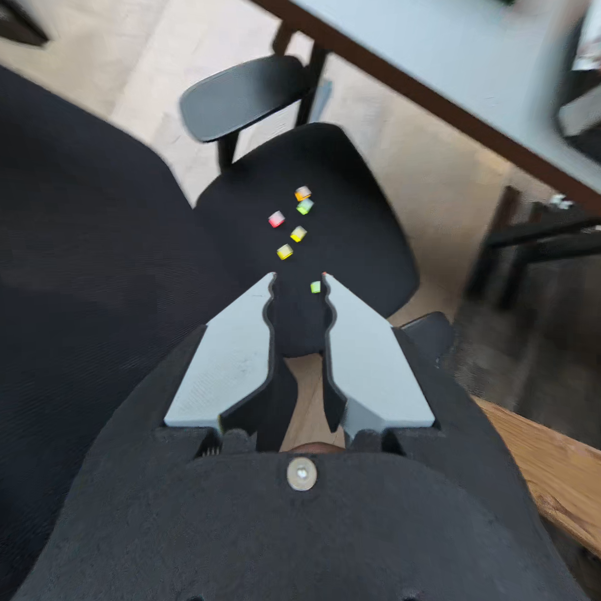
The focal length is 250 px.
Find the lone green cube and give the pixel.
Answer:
(315, 287)

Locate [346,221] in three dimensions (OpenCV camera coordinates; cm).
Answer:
(11.5, -19.7, 62.9)

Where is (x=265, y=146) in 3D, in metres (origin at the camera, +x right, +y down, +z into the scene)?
(-0.081, -0.360, 0.588)

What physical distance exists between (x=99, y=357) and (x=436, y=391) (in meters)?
0.210

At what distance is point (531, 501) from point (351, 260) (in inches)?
23.68

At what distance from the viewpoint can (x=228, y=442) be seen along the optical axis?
58 mm

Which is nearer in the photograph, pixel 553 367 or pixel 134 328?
pixel 134 328

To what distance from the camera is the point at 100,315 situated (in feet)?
0.610

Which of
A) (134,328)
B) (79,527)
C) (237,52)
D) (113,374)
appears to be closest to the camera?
(79,527)

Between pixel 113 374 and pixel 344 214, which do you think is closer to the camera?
pixel 113 374

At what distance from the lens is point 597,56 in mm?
287

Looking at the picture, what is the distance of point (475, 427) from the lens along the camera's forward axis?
0.204 feet

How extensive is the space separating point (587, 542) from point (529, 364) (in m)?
0.984

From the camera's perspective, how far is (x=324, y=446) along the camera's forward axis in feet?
0.904

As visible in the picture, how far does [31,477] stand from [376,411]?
0.186m

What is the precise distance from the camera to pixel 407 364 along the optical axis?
0.079 m

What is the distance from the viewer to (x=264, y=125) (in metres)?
1.056

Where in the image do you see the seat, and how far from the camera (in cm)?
(357, 247), 63.2 cm

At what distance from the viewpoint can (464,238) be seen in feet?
3.927
